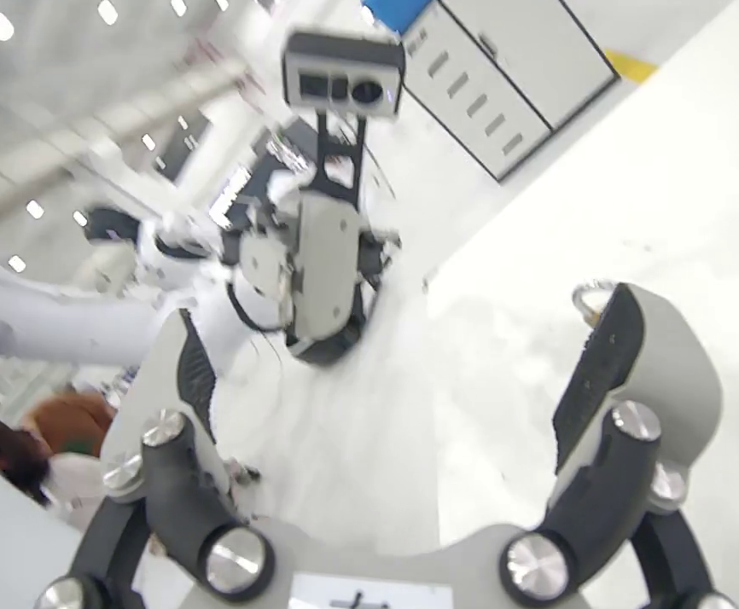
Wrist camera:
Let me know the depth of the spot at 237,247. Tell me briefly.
The depth is 0.216 m.
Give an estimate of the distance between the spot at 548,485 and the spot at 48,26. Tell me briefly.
Around 5.136 m.
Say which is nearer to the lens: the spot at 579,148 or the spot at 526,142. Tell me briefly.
Closer: the spot at 579,148
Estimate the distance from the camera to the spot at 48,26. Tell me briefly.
Close to 3.433 m.
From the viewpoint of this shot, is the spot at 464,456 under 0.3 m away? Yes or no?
no
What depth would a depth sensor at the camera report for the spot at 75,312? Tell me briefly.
The spot at 75,312 sits about 0.483 m away.
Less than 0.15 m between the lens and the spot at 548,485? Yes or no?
no
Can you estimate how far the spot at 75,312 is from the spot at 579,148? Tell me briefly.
Around 0.634 m.
